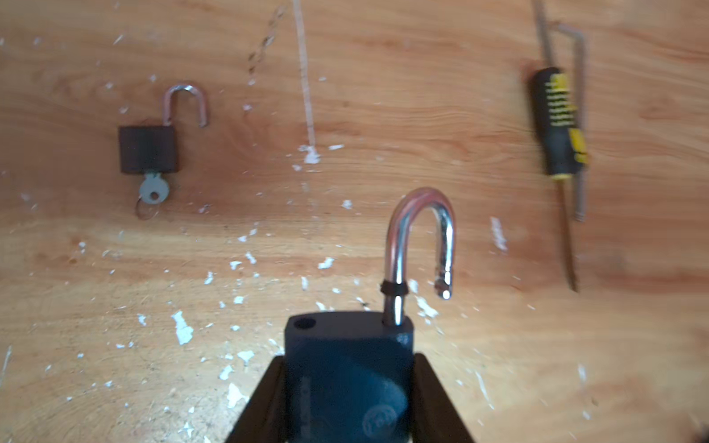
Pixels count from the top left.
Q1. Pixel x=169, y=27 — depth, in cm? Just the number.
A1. 20.4

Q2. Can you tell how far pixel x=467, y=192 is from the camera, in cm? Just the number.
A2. 26.5

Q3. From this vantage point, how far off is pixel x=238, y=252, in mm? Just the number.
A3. 211

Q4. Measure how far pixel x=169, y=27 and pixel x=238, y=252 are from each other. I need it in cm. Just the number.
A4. 16.0

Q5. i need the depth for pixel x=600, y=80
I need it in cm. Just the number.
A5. 31.9

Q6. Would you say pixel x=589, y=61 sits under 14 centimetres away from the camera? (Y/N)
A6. N

